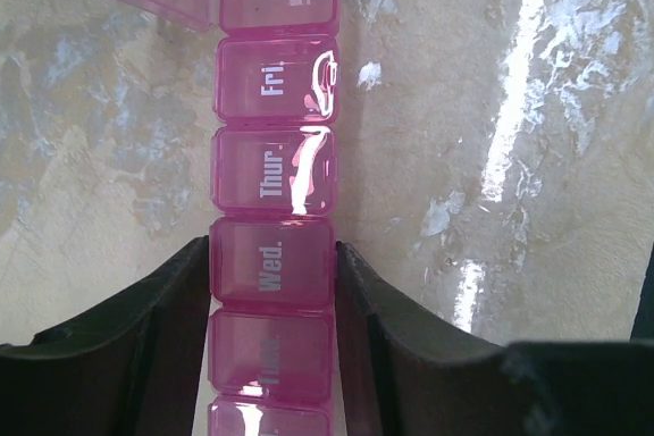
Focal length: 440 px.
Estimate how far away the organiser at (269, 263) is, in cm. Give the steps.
True span ≈ 2.7 cm
Opposite edges: (271, 306), (273, 219)
Span in pixels = √((273 - 271)² + (306 - 219)²) = 87 px
Distance = focal length · true span / span in pixels = 440 · 2.7 / 87 = 13.7 cm
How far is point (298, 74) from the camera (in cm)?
13.5
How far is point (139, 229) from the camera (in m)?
0.190
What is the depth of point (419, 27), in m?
0.163
